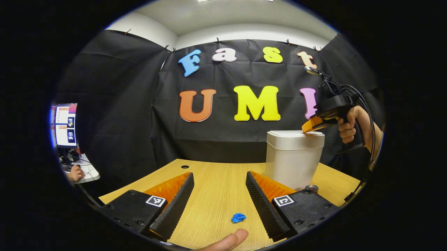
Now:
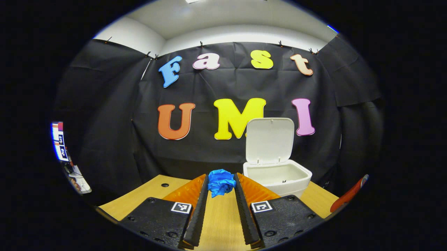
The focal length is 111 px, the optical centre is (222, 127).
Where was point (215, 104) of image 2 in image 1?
[234, 89]
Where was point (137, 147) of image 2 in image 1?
[156, 131]
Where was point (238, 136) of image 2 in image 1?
[255, 118]
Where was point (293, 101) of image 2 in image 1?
[301, 90]
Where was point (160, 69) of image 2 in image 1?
[179, 61]
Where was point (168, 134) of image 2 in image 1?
[190, 117]
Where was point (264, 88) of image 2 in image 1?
[276, 78]
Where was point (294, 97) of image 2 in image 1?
[302, 86]
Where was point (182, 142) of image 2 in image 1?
[203, 123]
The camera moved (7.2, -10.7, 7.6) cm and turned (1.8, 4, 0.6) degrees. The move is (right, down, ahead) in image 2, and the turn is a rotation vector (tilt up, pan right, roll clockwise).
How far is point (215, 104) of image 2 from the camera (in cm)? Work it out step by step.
In image 1: (234, 89)
Lens distortion: too large to triangulate
Depth by eye ≈ 67.5 cm
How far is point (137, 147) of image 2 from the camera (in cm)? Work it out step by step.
In image 1: (156, 131)
Lens distortion: too large to triangulate
Depth by eye ≈ 63.8 cm
